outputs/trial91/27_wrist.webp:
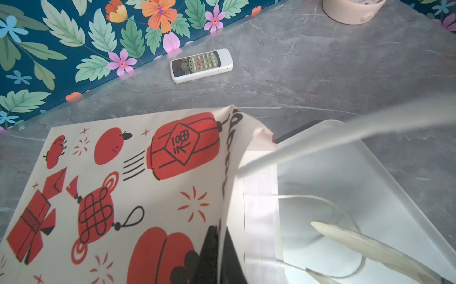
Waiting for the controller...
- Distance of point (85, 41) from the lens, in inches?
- I'd say 11.9in.
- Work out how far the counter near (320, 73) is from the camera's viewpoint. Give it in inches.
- Depth: 13.2in.
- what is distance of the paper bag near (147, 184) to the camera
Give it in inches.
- Looks like 5.9in.
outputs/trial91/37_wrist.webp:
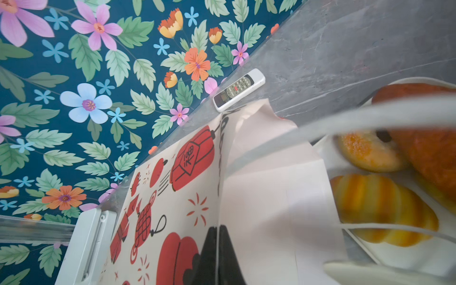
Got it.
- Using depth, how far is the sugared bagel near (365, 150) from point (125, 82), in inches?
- They're about 17.7in apart.
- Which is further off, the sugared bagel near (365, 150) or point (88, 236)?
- Looks like point (88, 236).
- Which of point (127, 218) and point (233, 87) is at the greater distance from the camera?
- Looks like point (233, 87).
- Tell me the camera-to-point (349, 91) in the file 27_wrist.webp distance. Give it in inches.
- The depth is 12.5in.
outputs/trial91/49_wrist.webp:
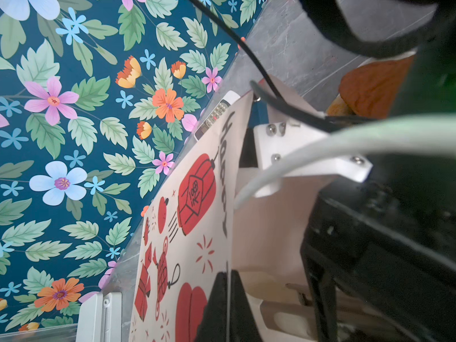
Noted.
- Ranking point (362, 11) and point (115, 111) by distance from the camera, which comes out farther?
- Point (115, 111) is further.
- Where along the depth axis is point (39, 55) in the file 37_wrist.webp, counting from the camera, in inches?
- 11.0in from the camera.
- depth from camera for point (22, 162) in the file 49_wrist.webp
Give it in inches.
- Roughly 13.3in.
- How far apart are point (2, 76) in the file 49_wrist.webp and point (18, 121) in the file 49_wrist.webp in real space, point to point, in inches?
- I get 2.5in.
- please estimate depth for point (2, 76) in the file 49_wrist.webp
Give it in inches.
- Looks like 11.6in.
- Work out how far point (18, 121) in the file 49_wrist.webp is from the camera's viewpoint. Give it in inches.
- Looks like 12.6in.
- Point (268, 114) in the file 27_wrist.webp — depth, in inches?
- It's 12.1in away.
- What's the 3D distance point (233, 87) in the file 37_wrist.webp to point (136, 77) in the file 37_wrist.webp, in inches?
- ~9.0in
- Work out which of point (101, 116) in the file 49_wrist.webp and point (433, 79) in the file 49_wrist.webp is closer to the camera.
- Point (433, 79) in the file 49_wrist.webp is nearer the lens.
